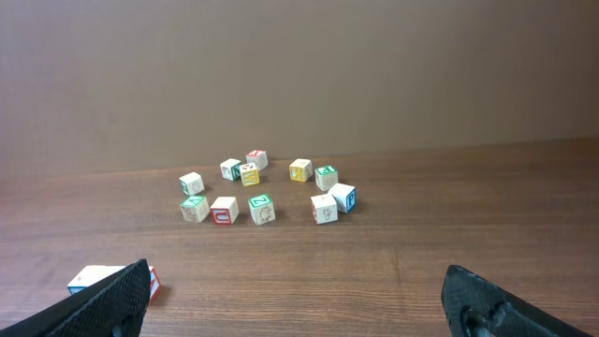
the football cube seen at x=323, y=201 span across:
32 mm
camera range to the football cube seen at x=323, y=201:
423 mm
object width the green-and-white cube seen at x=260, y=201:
35 mm
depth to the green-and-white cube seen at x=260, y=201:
443 mm
